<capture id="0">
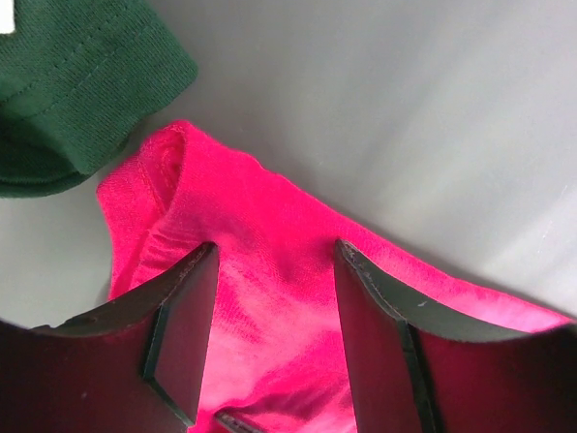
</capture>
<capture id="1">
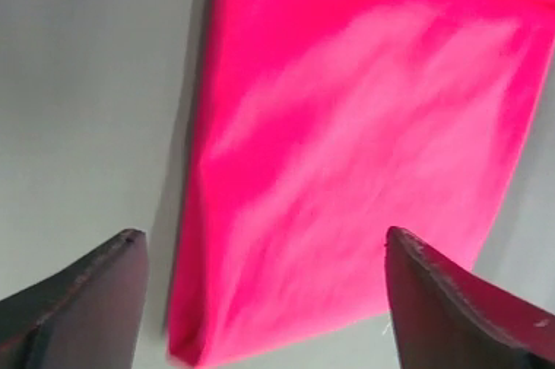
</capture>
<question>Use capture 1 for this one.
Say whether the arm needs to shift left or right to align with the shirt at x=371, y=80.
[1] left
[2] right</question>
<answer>[2]</answer>
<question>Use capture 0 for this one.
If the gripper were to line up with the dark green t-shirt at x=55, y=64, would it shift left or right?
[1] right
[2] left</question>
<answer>[2]</answer>
